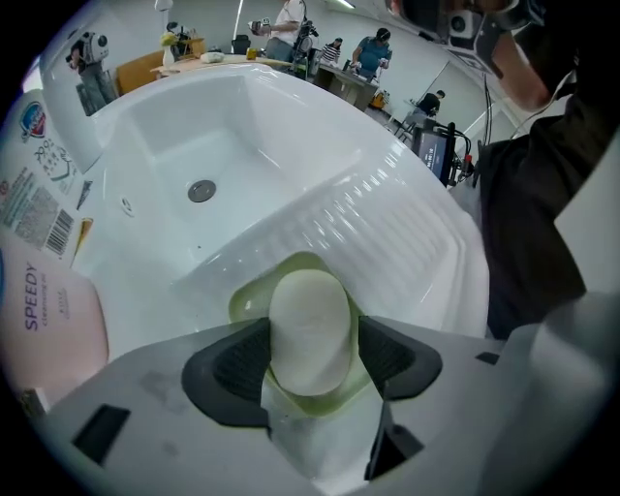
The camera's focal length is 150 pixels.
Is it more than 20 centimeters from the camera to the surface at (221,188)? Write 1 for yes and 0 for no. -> 1
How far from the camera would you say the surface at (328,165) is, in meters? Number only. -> 0.237
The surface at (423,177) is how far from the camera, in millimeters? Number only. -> 184
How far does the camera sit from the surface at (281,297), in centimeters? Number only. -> 8.2
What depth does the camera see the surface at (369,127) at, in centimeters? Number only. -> 19.3
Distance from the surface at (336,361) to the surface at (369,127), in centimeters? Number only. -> 30.3
